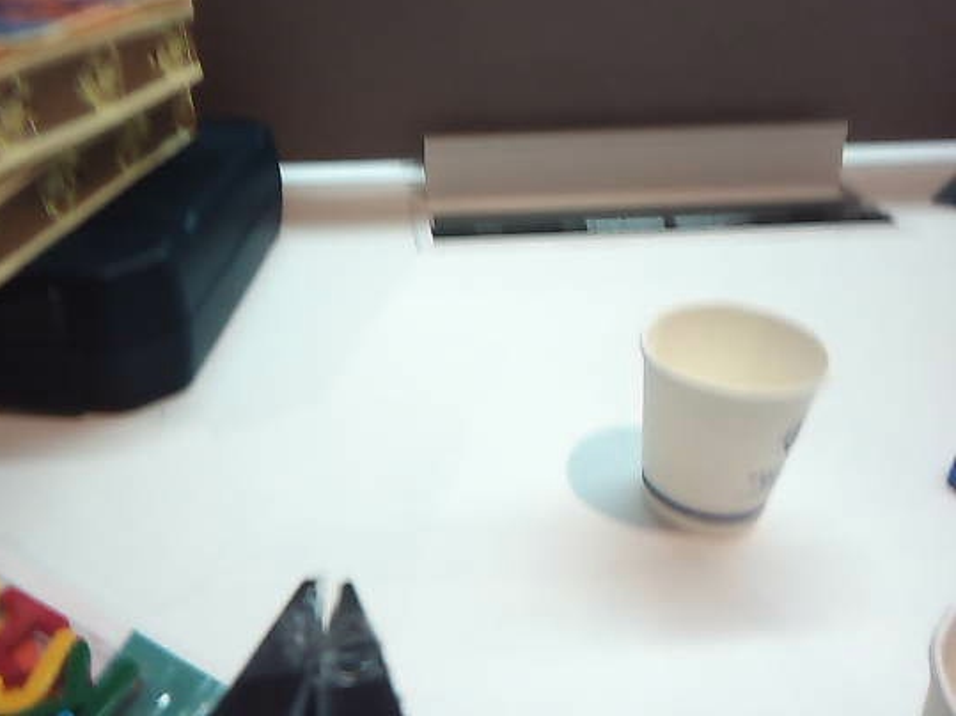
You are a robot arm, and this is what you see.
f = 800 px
how far in front of the tool tip is the cup at <733, 371>, along the approach
23.9cm
need to line the fingers up with the cup at <733, 371>, which way, left or right?
right
